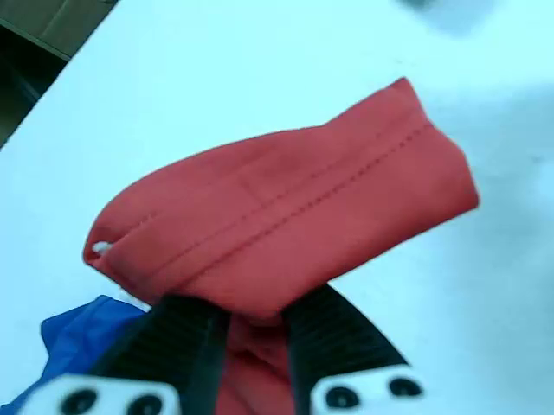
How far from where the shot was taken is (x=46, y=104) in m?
0.436

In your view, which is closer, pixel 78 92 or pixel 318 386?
pixel 318 386

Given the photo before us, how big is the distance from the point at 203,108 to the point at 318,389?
0.338 meters

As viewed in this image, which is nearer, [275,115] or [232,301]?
[232,301]

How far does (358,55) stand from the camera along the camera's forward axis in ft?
1.104

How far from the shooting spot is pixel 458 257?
0.293 metres

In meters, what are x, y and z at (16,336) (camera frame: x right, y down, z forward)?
(-0.269, 0.133, 0.404)

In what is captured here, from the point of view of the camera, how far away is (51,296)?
1.305 ft

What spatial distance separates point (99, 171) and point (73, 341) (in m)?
0.164

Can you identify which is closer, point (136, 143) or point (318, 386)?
point (318, 386)

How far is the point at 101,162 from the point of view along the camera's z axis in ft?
1.318

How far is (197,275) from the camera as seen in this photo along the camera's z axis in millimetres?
105

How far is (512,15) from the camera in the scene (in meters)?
0.303

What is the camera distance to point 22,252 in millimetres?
417

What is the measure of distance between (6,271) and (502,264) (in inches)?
18.65

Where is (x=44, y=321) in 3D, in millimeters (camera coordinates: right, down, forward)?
(-223, 109, 377)

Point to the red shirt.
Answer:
[286,217]
